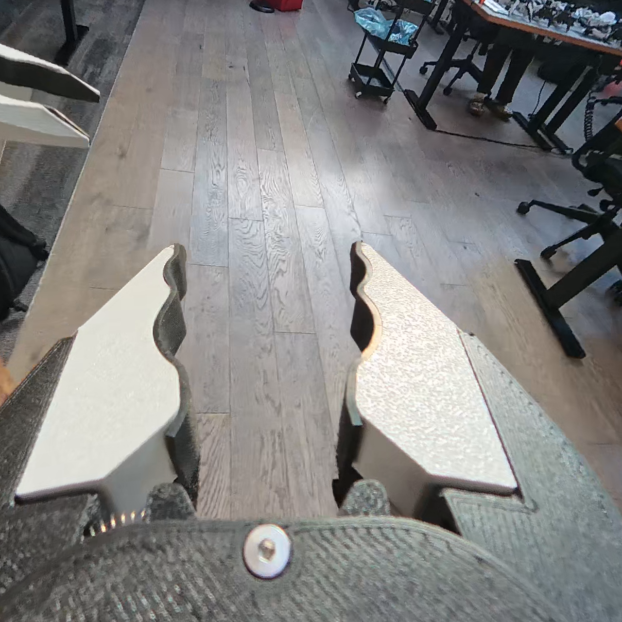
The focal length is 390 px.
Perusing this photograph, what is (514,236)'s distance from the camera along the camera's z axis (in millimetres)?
2308

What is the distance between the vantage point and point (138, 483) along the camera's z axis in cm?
6.6

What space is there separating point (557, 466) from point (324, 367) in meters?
1.37

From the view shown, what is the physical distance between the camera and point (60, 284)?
4.217ft

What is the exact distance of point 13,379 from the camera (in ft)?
3.29

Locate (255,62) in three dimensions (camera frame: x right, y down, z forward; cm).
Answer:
(-42.7, -187.8, 276.9)

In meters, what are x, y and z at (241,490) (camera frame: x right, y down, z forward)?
(-0.199, 0.488, 1.114)

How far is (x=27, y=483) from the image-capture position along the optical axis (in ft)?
0.20

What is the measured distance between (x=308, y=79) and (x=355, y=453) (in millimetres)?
3282

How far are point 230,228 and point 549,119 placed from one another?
3.32m

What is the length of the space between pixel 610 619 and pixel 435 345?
0.05 metres

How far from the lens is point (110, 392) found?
0.07 meters

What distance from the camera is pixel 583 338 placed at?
76.53 inches

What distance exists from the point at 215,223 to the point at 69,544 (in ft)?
5.65

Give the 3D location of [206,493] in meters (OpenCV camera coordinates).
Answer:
(-0.288, 0.487, 1.080)

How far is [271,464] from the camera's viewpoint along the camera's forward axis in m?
1.18

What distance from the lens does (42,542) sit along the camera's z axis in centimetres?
5.4
